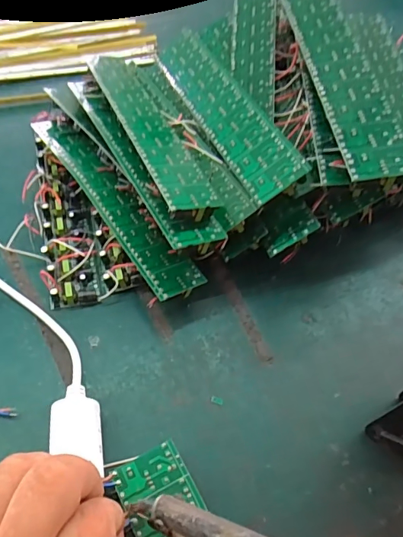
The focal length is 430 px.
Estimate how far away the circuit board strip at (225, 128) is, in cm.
32.1
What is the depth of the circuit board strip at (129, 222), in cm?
32.5
